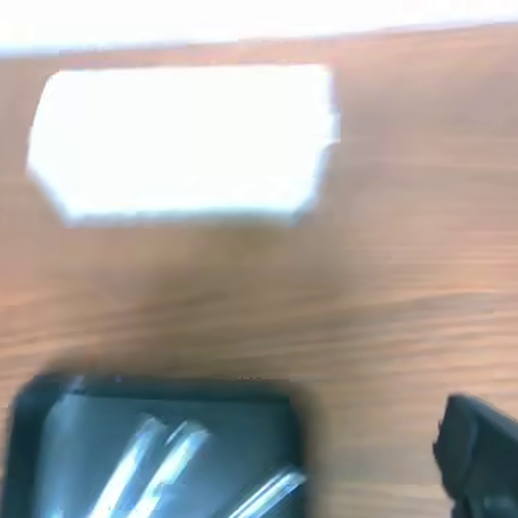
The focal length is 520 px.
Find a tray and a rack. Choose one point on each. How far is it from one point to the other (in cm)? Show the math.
Tray: at (23, 454), depth ≈ 35.1 cm
Rack: at (179, 139), depth ≈ 33.5 cm
Offset in the image plane ≈ 23.3 cm
Depth offset = 35.1 - 33.5 = 1.6 cm
Distance = √(offset in the image plane² + depth offset²) = √(23.3² + 1.6²) = 23.4 cm
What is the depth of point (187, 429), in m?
0.348
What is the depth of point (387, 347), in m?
0.356
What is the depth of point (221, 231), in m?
0.405
